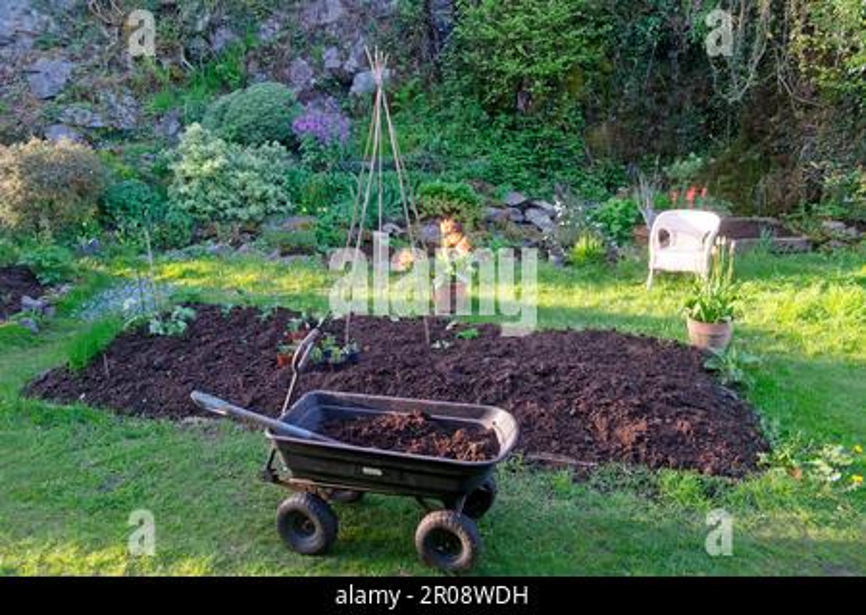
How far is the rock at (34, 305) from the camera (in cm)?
720.7
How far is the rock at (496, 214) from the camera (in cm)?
962.5
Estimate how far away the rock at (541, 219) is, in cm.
977.0
